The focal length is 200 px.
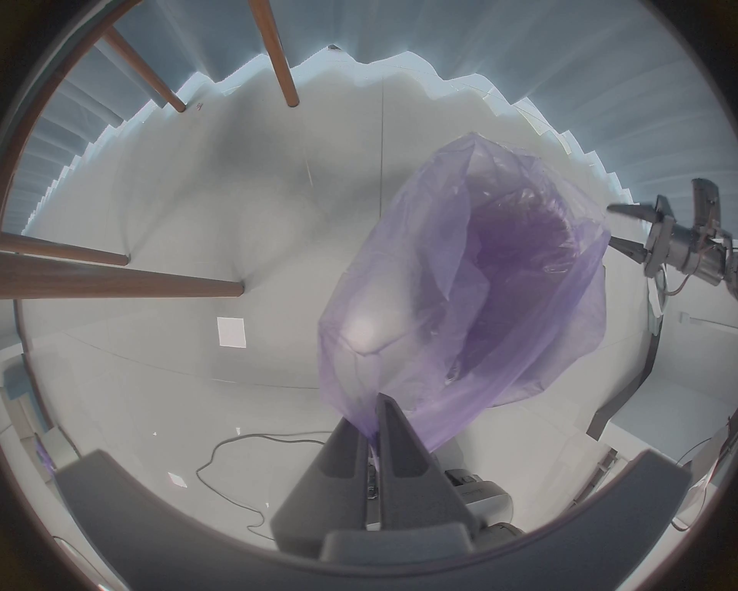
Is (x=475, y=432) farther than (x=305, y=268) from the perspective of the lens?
Yes

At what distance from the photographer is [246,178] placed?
0.32 metres

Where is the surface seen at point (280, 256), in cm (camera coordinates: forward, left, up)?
(35.2, 16.6, 7.4)

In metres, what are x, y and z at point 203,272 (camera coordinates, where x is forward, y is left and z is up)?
(0.334, 0.341, 0.047)

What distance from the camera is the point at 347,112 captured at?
1.081ft

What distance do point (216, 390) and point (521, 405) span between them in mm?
811

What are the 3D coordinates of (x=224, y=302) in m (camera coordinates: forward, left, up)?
(0.348, 0.292, -0.012)

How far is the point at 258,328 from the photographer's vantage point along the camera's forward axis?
0.36 meters

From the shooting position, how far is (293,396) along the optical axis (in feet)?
1.26

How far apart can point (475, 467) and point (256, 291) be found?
786 mm

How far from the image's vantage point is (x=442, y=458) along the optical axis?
43.5 cm

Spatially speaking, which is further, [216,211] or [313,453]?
[313,453]

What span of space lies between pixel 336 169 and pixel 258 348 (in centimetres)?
38.7

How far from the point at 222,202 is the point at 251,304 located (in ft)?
0.72

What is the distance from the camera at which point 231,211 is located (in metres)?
0.33

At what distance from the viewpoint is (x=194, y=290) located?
0.21 meters

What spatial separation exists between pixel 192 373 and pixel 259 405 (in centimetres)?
18.2

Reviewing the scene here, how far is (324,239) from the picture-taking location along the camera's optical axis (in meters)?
0.36

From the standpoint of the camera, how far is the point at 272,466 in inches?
15.25

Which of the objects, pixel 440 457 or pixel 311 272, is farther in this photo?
pixel 440 457

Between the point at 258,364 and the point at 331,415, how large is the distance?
0.19 m
